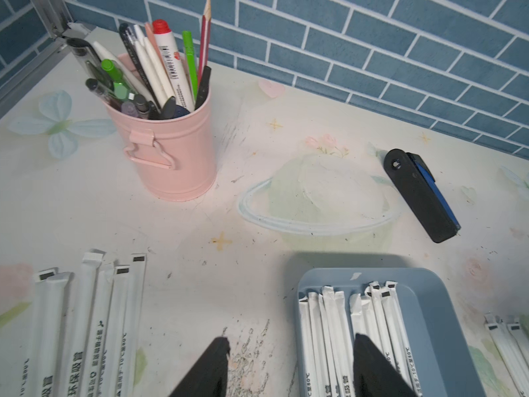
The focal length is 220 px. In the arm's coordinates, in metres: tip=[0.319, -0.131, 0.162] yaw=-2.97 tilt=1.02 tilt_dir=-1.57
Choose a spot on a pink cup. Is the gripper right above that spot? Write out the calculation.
Pink cup: pixel (168, 146)
Where the gripper would land: (248, 346)
Error right in the image ≈ -0.099 m
Error up in the image ≈ 0.151 m
Image right, in the arm's axes = (cos(yaw), sin(yaw)) = (cos(-2.97), sin(-2.97)) = (-0.985, -0.171)
Image up, in the arm's axes = (-sin(yaw), cos(yaw)) = (0.171, -0.985)
Move = error right · image right + error up · image up = -0.099 · (-0.985, -0.171) + 0.151 · (0.171, -0.985) = (0.123, -0.132) m
Goal = tip + move = (0.319, -0.131) + (0.123, -0.132) = (0.442, -0.263) m
Length of the move = √(0.123² + (-0.132)²) = 0.180 m
Lined up (within 0.02 m)? 0.180 ≥ 0.02, so no
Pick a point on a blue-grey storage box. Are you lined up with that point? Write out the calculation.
Blue-grey storage box: pixel (447, 375)
Where the gripper would land: (248, 346)
Error right in the image ≈ 0.225 m
Error up in the image ≈ -0.026 m
Image right, in the arm's axes = (cos(yaw), sin(yaw)) = (cos(-2.97), sin(-2.97)) = (-0.985, -0.171)
Image up, in the arm's axes = (-sin(yaw), cos(yaw)) = (0.171, -0.985)
Move = error right · image right + error up · image up = 0.225 · (-0.985, -0.171) + (-0.026) · (0.171, -0.985) = (-0.226, -0.013) m
Goal = tip + move = (0.319, -0.131) + (-0.226, -0.013) = (0.093, -0.144) m
Length of the move = √((-0.226)² + (-0.013)²) = 0.226 m
Lined up (within 0.02 m)? 0.226 ≥ 0.02, so no
